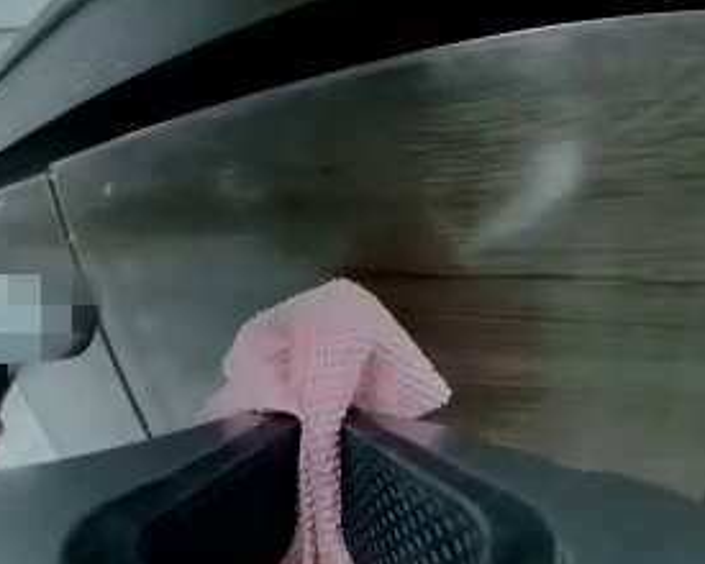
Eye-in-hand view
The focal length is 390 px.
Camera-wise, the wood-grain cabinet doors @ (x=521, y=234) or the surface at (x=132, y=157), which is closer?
wood-grain cabinet doors @ (x=521, y=234)
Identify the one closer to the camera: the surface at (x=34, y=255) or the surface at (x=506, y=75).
surface at (x=506, y=75)
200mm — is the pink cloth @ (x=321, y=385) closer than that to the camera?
Yes.
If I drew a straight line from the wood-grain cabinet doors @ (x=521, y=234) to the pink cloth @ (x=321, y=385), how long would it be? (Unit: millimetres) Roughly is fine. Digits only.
73
